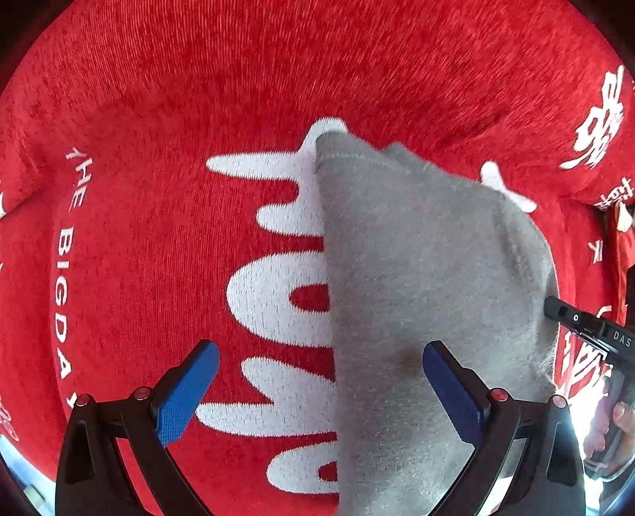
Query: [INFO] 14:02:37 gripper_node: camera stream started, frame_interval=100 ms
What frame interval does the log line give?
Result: 100 ms
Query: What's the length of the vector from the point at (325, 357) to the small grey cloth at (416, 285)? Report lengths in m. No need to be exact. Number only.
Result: 0.08
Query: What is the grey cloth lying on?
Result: A red fabric with white lettering
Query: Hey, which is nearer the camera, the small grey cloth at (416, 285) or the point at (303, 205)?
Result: small grey cloth at (416, 285)
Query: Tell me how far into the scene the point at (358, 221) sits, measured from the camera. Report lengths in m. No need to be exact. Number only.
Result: 0.14
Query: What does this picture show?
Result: A gripper's view of a grey cloth on a red fabric with white writing, with another dark device and a hand at the right edge.
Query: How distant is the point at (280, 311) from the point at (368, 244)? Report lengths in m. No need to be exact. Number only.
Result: 0.07
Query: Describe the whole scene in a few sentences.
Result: A piece of plain grey fabric lies on a plush red surface decorated with white lettering. Two dark gripper jaws with blue pads reach in from the bottom of the view. At the right edge, a hand is holding part of another dark gripper-like device.
